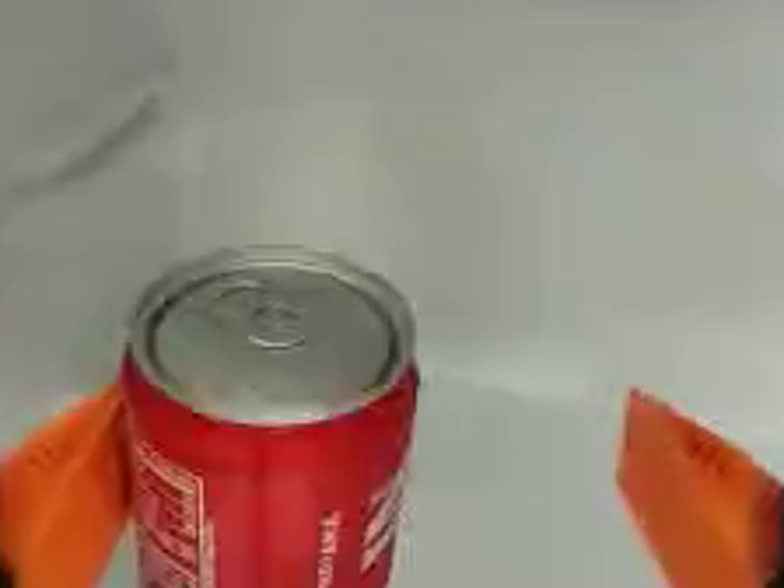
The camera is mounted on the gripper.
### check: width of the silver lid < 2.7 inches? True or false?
True.

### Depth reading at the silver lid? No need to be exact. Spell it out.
Six inches.

